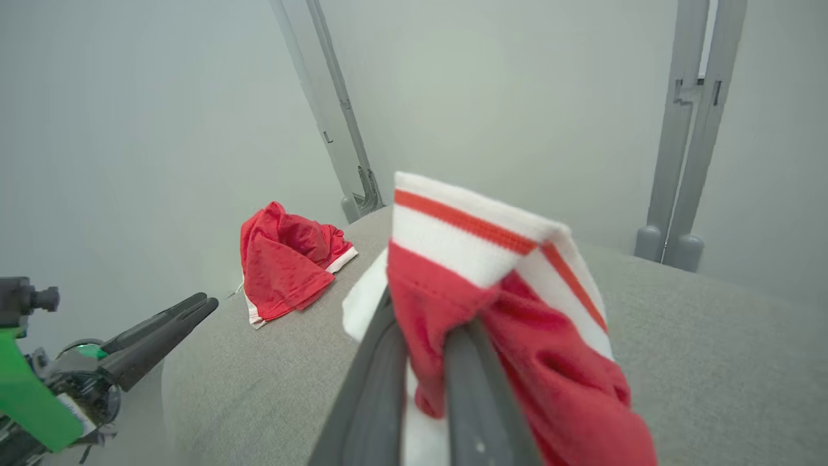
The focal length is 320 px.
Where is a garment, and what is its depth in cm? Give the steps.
Location: (297, 250)
Endpoints: (243, 224), (316, 298)
Size in pixels = √((316 − 243)² + (298 − 224)²) = 104 px
Physical size ≈ 14.3 cm
Depth = focal length × physical size / size in pixels = 320 × 14.3 / 104 = 44.0 cm
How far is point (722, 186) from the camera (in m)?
0.48
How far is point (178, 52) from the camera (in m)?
0.70
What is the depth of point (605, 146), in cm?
58.4
